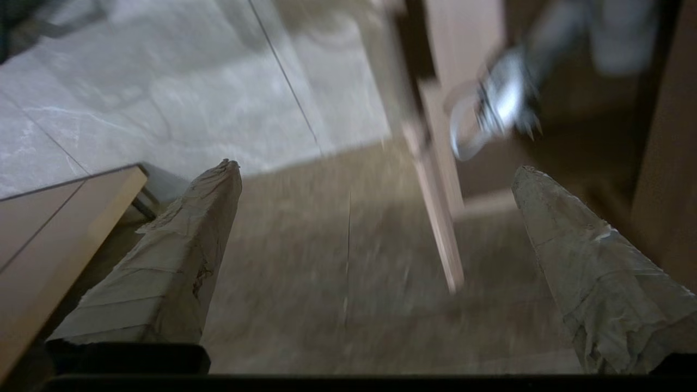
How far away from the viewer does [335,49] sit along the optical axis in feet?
2.194

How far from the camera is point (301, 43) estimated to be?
665 mm

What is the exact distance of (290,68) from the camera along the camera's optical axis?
2.289 ft

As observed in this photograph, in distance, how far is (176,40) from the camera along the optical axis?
0.673 m

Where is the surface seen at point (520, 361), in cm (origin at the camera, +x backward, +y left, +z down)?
(-41.7, -20.3, 19.8)

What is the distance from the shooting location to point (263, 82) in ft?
2.367

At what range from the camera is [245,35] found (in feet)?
2.166

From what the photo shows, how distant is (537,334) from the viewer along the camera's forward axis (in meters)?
0.435

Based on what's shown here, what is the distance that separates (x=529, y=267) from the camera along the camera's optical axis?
1.686 feet

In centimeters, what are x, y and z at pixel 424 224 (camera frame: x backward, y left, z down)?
(-66.1, -13.8, 5.2)

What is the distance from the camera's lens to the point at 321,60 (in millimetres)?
682
